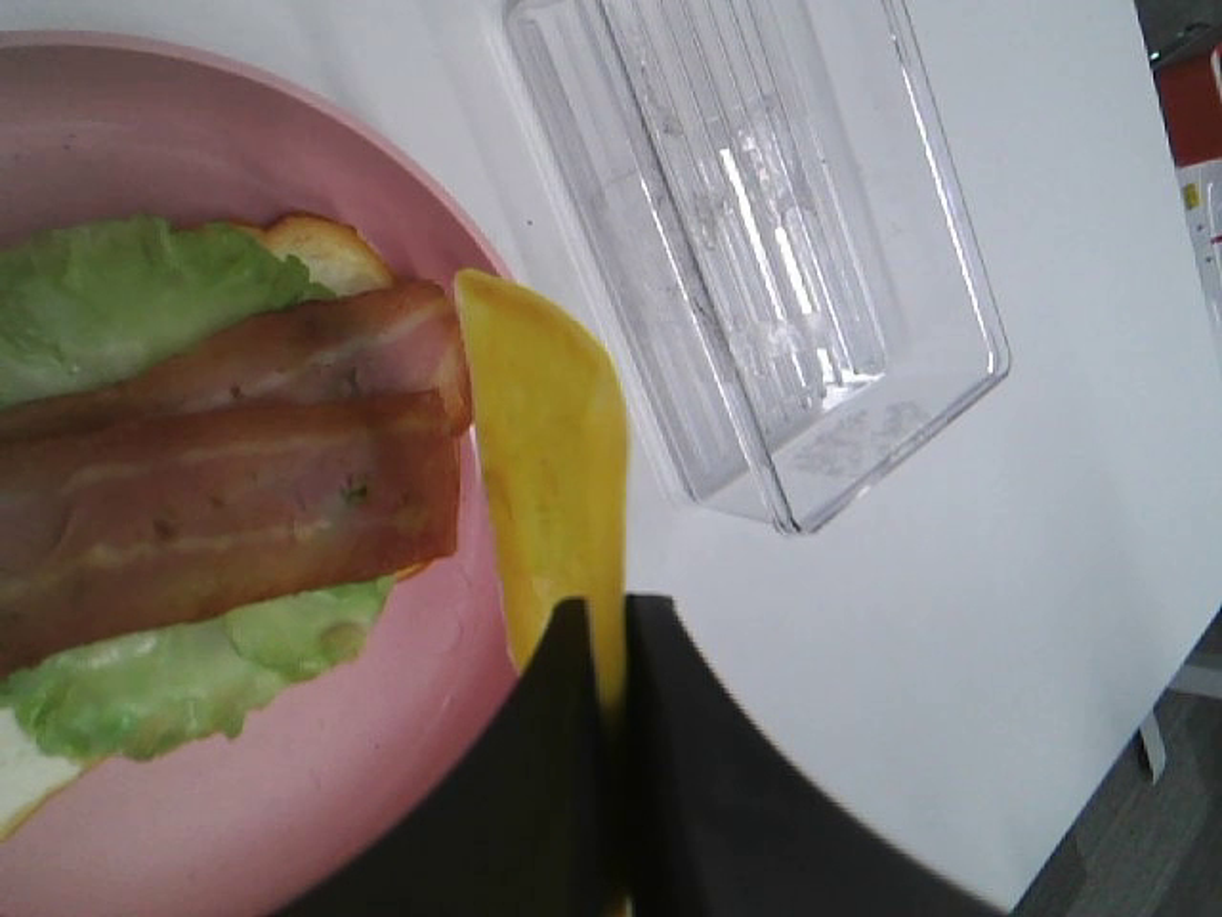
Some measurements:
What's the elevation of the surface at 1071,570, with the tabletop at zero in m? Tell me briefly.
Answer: It's 0.000 meters up.
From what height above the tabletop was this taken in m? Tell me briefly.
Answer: It's 0.256 meters up.
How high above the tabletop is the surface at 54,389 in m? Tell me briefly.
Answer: It's 0.031 meters up.
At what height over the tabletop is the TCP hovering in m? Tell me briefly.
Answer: I'd estimate 0.156 meters.
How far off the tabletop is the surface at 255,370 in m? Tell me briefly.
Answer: Its height is 0.033 meters.
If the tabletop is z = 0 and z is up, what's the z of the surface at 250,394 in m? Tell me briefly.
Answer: Its height is 0.033 meters.
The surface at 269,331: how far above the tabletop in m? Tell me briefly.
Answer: Its height is 0.033 meters.
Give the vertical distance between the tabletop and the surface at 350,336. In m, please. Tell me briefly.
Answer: It's 0.034 meters up.
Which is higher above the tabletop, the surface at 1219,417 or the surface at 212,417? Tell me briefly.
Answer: It's the surface at 212,417.
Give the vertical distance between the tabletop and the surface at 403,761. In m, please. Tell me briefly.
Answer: Its height is 0.015 meters.
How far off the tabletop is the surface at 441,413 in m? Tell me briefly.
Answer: Its height is 0.037 meters.
